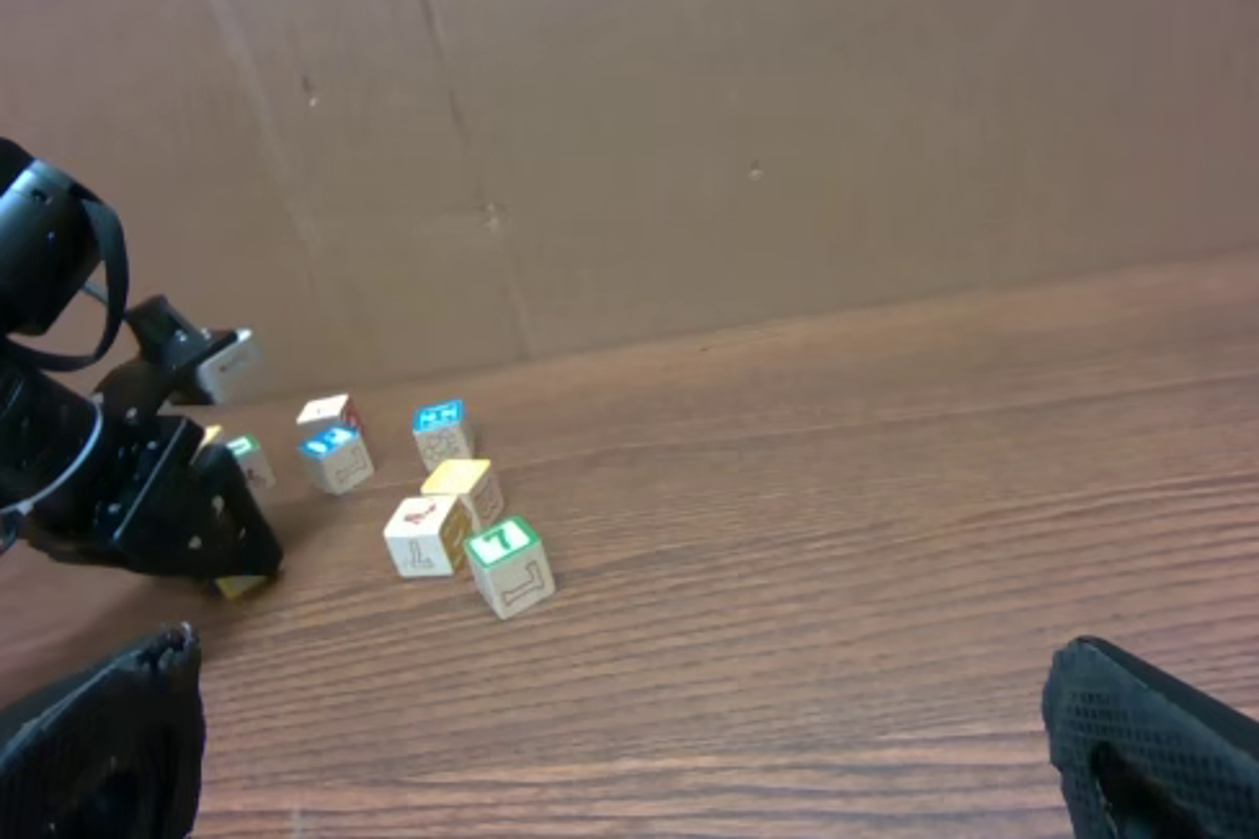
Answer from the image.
Width of the pale wooden cube seen at [514, 582] please. Reply in plain English. That'd be about 1.3 inches.
Camera-to-pale wooden cube seen at [514, 582] range? Reply in plain English. The camera is 15.2 inches from the pale wooden cube seen at [514, 582].
